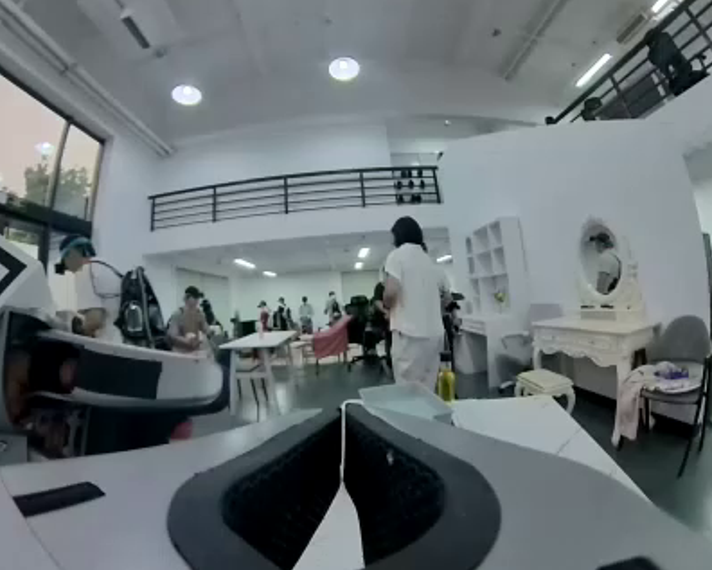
* **farther-by the spot at pixel 326,189 vs the spot at pixel 470,391 (m):** 2.24
* **camera depth of the pan at 403,396 (m):** 0.68
* **point-to-point distance the spot at pixel 326,189–the pan at 403,396 (m):** 4.95
* **depth of the spot at pixel 412,187 (m):** 5.35
* **more distant of the spot at pixel 529,238 / the spot at pixel 504,105:** spot at pixel 504,105
* **measured depth of the spot at pixel 495,328 (m):** 2.80
* **direct distance the spot at pixel 504,105–the spot at pixel 529,238 (m):** 4.85
* **straight-line distance the spot at pixel 412,187 to the spot at pixel 470,391 (m):** 4.03
